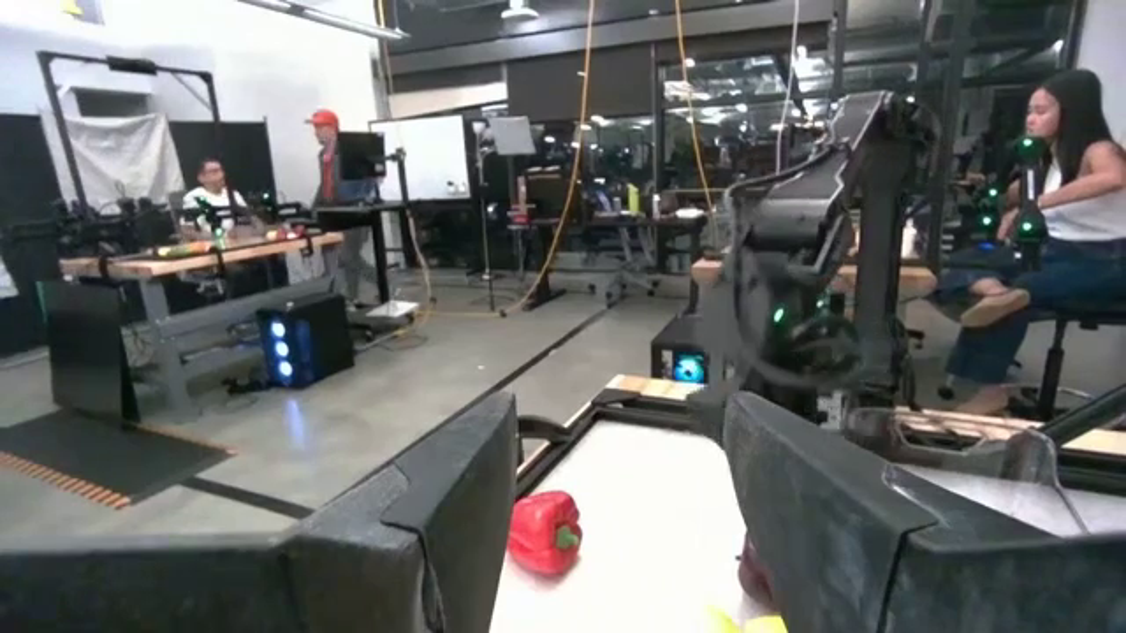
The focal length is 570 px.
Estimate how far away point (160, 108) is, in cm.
381.3
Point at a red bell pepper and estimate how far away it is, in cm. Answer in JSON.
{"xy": [546, 533], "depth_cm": 52.0}
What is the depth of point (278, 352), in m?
3.203
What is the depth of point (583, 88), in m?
4.606
